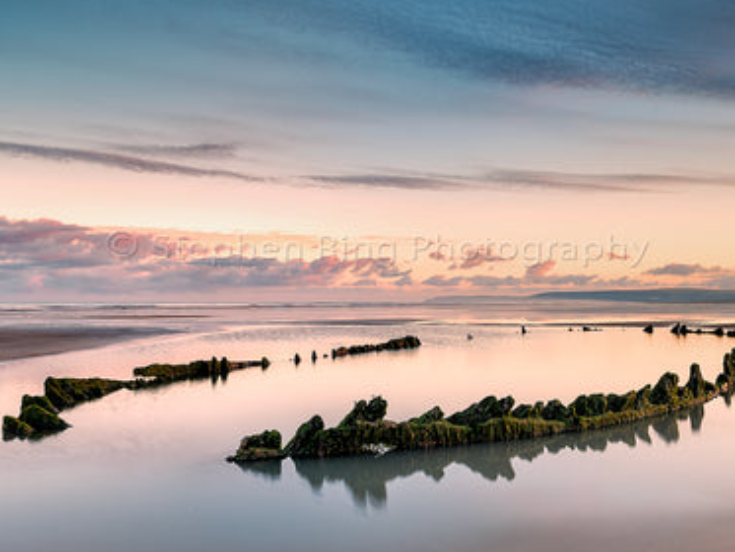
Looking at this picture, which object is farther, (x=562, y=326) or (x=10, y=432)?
(x=562, y=326)

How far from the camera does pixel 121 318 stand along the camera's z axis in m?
75.9

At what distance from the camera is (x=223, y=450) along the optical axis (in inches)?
501

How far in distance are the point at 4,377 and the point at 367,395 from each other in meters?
13.6

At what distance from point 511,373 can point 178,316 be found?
216 feet

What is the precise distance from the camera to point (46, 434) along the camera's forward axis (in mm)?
14364

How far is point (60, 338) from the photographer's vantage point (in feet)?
137

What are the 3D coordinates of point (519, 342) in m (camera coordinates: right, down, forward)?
(9.15, 4.02, 35.28)

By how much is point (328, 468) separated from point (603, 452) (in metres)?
5.76

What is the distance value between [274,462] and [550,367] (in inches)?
621

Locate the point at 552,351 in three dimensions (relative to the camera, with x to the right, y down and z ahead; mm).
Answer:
(9544, 3941, 30026)

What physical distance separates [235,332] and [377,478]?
39.4m

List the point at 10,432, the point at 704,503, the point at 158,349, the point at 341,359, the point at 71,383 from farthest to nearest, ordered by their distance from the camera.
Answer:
the point at 158,349 → the point at 341,359 → the point at 71,383 → the point at 10,432 → the point at 704,503

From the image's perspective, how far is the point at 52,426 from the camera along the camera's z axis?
1473 cm

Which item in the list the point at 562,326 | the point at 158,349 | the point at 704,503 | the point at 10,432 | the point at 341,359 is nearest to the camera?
the point at 704,503

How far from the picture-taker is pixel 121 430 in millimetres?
14737

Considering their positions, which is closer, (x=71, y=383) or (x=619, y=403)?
(x=619, y=403)

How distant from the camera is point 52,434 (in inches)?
566

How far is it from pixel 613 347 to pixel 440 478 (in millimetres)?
24841

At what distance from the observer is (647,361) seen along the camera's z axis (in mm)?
26486

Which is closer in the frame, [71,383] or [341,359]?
[71,383]

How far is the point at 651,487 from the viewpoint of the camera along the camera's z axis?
983 cm

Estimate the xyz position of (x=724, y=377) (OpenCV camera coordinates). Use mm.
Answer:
(11814, 3385, 18899)
